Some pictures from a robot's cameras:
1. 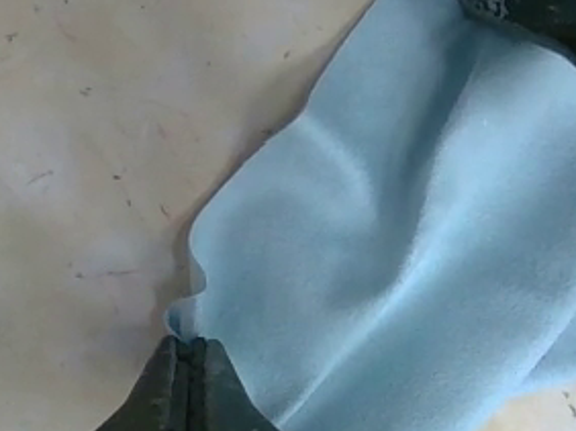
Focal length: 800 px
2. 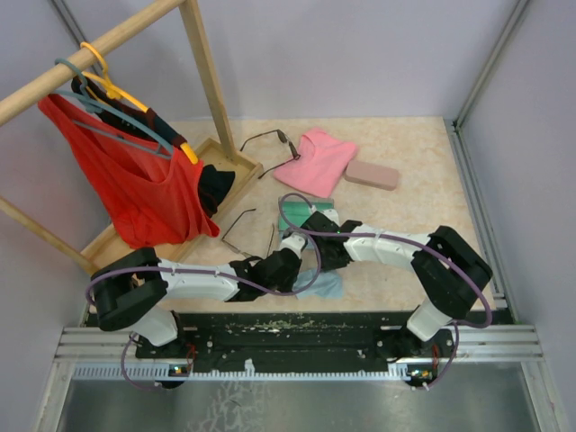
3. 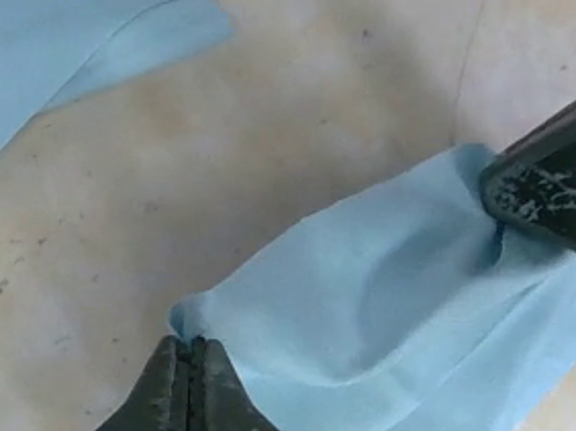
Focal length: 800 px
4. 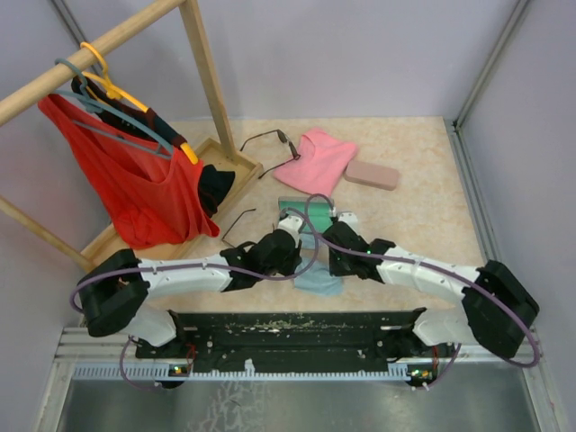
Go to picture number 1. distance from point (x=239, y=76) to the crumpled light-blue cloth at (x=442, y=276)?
Straight line: 5.5 cm.
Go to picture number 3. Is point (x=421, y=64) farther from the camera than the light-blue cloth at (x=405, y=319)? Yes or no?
yes
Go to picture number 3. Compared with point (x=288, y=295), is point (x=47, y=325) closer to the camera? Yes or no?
no
